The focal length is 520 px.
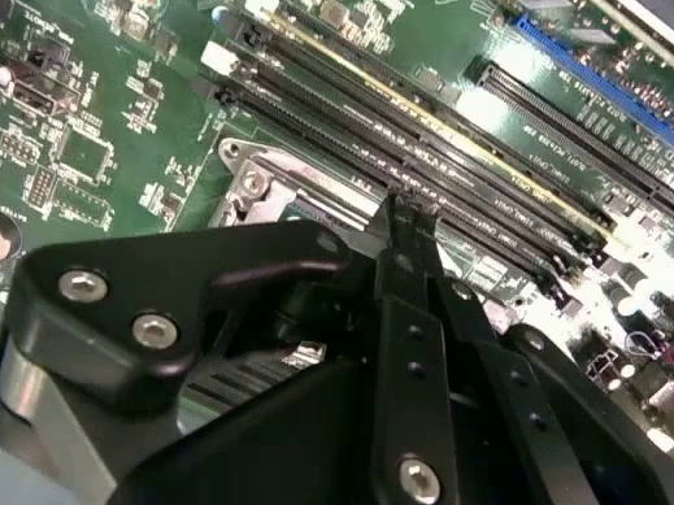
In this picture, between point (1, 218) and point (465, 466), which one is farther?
point (1, 218)

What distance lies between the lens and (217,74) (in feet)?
0.524

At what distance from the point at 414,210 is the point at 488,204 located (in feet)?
0.149

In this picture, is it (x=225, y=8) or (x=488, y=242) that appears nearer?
(x=225, y=8)

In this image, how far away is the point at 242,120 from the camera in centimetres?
18.0

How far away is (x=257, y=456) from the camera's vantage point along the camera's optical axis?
2.63 inches

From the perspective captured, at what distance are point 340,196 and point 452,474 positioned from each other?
0.130 m

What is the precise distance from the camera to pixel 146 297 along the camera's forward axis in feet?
0.256

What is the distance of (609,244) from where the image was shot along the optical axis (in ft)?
0.572

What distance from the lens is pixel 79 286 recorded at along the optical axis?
7.5 centimetres

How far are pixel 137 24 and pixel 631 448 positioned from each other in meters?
0.178

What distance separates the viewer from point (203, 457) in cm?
6.4

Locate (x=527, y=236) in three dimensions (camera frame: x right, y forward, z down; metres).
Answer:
(0.072, 0.190, -0.006)

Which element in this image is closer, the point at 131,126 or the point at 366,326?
the point at 366,326

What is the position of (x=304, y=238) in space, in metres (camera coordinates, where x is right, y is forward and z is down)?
(-0.007, 0.113, -0.003)

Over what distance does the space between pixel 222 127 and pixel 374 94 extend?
0.054m

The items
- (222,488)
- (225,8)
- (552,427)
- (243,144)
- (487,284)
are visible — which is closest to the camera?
(222,488)

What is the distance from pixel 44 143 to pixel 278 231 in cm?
12.4

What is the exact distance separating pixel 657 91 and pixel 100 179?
181mm

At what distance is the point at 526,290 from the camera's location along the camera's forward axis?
0.203m

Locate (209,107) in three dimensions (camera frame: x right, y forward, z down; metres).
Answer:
(-0.043, 0.178, -0.050)

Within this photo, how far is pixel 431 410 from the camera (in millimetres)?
77

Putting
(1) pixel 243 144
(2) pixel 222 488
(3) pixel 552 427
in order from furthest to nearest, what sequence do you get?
(1) pixel 243 144 → (3) pixel 552 427 → (2) pixel 222 488
